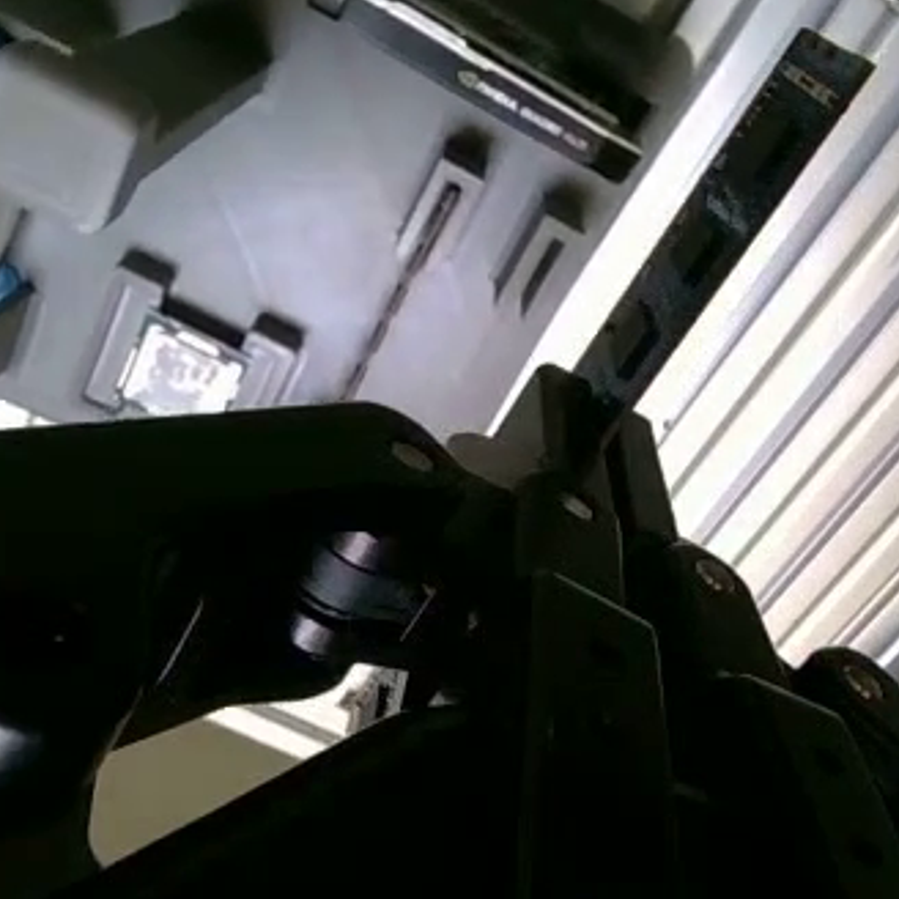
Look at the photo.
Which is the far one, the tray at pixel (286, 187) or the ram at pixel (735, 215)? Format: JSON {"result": "tray"}
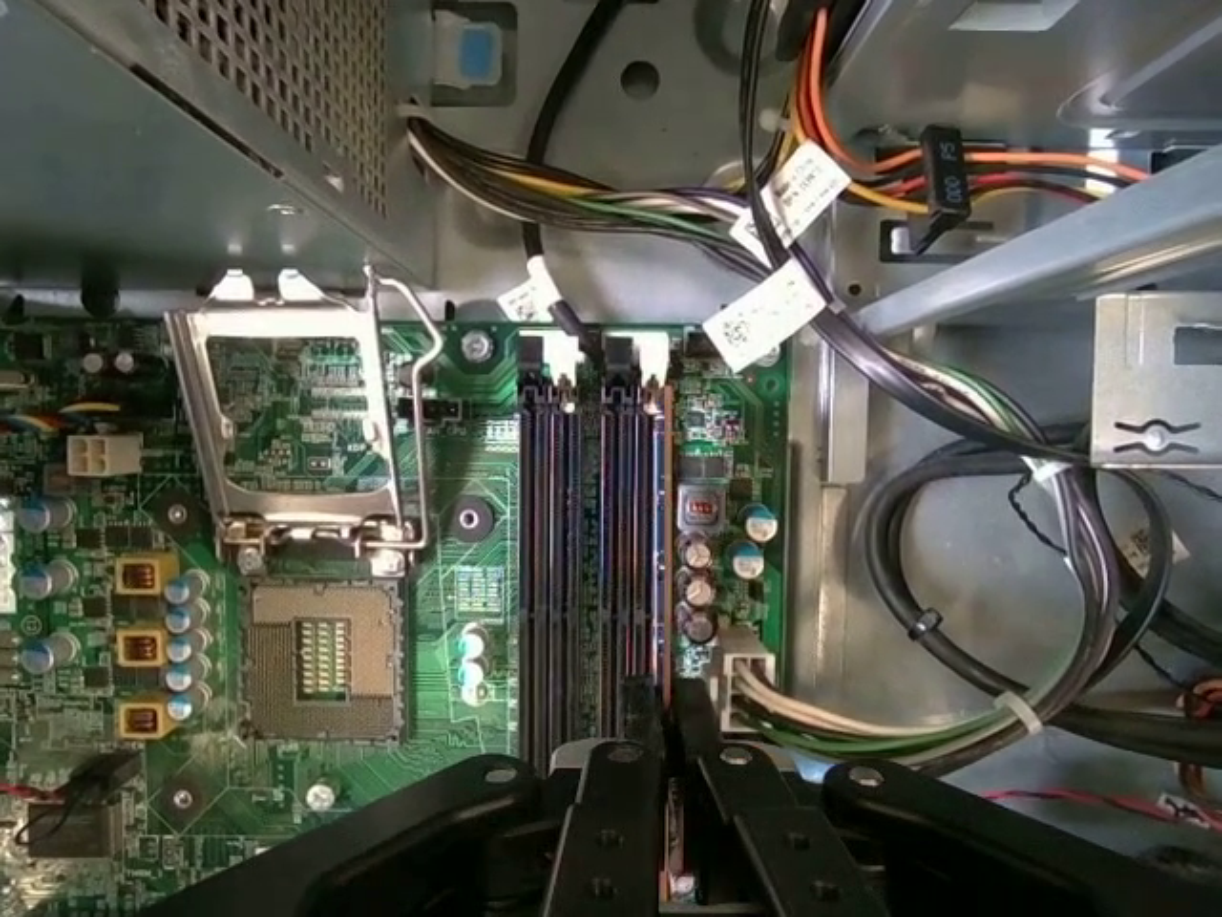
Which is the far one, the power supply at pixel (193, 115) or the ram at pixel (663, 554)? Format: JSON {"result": "ram"}
